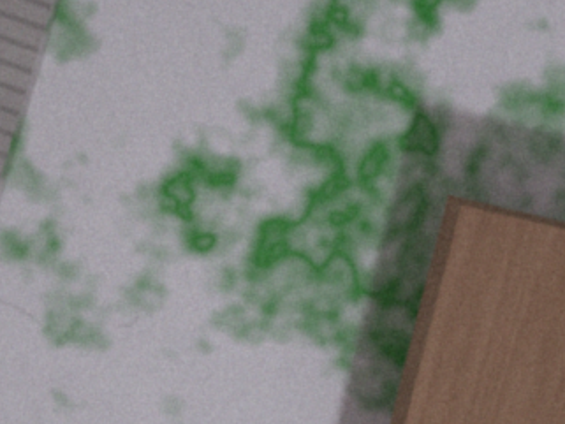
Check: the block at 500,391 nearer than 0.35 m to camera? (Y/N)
Y.
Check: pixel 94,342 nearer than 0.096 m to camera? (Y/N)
N.
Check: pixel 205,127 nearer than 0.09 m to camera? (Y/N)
N.
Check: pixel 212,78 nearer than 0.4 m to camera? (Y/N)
Y.
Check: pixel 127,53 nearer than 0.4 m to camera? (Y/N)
Y.
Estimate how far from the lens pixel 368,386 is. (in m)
0.204 m.
